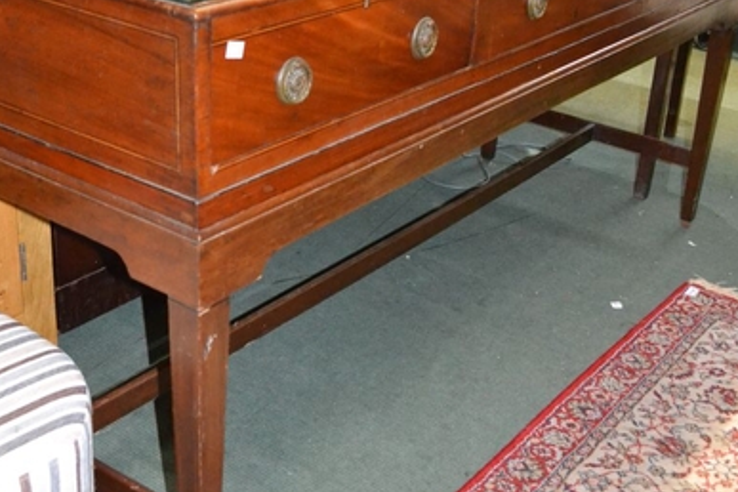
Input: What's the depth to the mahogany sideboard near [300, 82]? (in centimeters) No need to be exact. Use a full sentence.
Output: From the viewpoint of this photo, the mahogany sideboard near [300, 82] is 258 centimeters away.
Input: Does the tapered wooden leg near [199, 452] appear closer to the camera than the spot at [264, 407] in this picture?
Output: Yep
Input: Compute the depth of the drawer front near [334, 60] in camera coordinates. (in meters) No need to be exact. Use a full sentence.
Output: The depth of the drawer front near [334, 60] is 2.65 meters.
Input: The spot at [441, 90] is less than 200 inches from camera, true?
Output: Yep
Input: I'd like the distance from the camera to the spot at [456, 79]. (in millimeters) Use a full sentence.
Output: The z-distance from the camera to the spot at [456, 79] is 2963 millimeters.
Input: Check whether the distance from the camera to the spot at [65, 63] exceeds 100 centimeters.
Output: Yep
